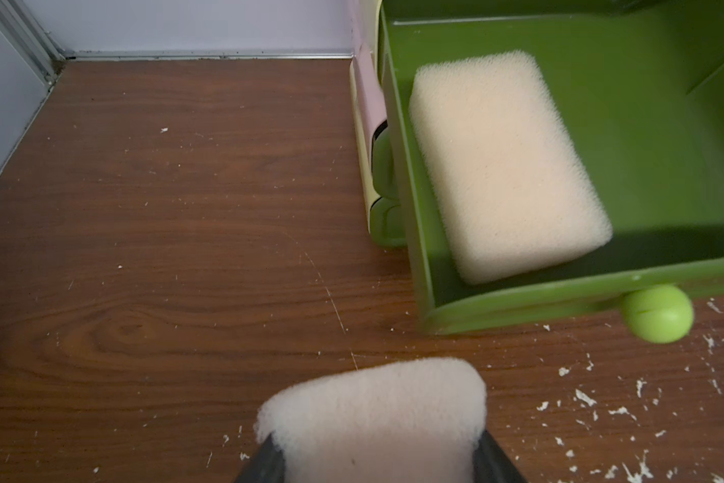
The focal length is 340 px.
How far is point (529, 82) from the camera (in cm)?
18.0
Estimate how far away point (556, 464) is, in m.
0.257
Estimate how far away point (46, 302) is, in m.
0.299
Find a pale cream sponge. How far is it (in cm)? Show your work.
Position in the image: (523, 213)
Opposite edges: (475, 57), (540, 267)
Size in pixels = sqrt((540 - 475)^2 + (267 - 57)^2) = 220 px
True size ≈ 10.8 cm
Depth = focal length * true size / size in pixels = 340 * 10.8 / 220 = 16.7 cm
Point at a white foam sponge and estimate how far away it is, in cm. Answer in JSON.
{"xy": [376, 432], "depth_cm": 8.9}
